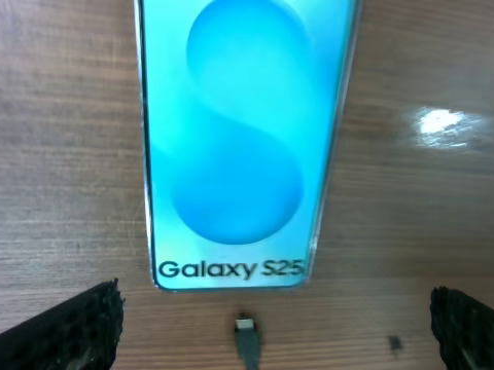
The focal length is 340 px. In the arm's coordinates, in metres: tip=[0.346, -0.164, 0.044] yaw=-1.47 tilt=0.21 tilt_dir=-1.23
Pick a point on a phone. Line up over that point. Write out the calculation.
Phone: pixel (244, 60)
Where the gripper would land: (259, 222)
Error right in the image ≈ -0.005 m
Error up in the image ≈ 0.063 m
Image right, in the arm's axes = (cos(yaw), sin(yaw)) = (cos(-1.47), sin(-1.47)) = (0.101, -0.995)
Image up, in the arm's axes = (-sin(yaw), cos(yaw)) = (0.995, 0.101)
Move = error right × image right + error up × image up = -0.005 × (0.101, -0.995) + 0.063 × (0.995, 0.101) = (0.062, 0.011) m
New position = tip + move = (0.346, -0.164) + (0.062, 0.011) = (0.408, -0.153) m
Length of the move = √(0.062² + 0.011²) = 0.063 m
Lined up before moving (within 0.02 m)? 0.063 ≥ 0.02, so no
